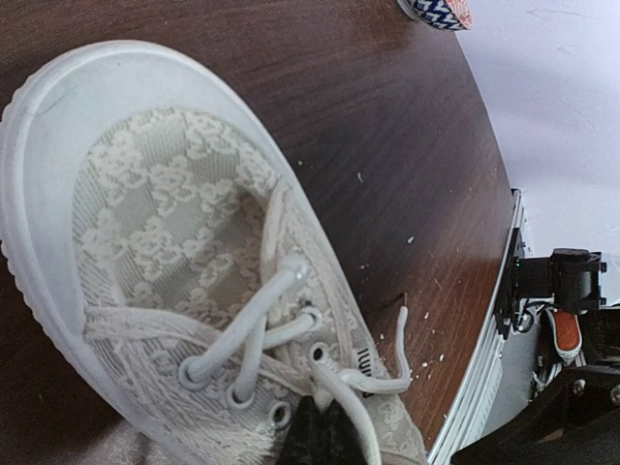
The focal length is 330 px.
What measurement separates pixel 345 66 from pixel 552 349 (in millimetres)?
747

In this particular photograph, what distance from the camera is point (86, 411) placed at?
3.38 inches

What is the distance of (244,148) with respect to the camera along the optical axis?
87 mm

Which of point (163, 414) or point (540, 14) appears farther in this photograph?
point (540, 14)

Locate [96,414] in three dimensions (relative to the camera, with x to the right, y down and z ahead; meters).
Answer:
(-0.080, 0.062, 0.088)

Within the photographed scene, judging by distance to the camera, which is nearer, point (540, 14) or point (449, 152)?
point (449, 152)

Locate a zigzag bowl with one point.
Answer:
[436,12]

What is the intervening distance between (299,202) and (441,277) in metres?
0.207

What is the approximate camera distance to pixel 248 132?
88 mm

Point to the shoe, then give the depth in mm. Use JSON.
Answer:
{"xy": [165, 223], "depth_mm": 82}

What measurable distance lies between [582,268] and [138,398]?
47.1 centimetres

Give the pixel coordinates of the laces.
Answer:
(257,320)

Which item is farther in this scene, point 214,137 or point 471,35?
point 471,35

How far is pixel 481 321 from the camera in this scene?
1.144 feet

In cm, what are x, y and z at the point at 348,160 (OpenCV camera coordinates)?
(1.8, -5.0, 19.5)

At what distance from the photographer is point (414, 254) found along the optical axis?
24.0 cm

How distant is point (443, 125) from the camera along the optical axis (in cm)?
30.7

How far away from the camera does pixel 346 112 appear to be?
0.197 meters

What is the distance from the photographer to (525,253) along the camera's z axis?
524mm

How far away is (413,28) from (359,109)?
0.601 feet
